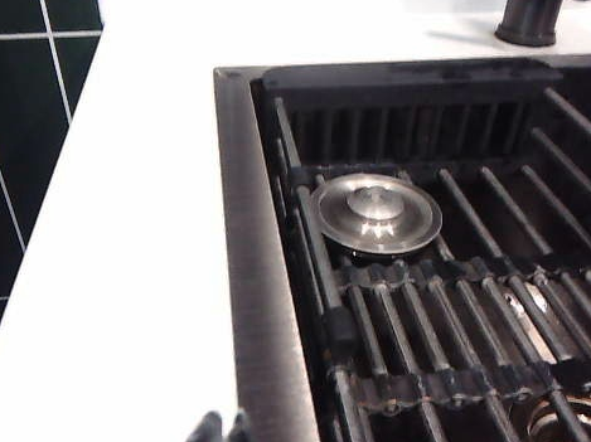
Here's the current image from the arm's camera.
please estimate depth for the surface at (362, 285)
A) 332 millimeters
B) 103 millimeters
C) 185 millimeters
A
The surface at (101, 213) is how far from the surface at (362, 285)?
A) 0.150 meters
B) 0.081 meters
A
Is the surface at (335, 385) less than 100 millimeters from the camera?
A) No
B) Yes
A
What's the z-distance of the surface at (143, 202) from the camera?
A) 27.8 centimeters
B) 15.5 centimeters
A
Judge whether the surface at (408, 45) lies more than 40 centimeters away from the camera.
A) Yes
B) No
A
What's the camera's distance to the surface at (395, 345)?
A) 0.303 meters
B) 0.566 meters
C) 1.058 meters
A
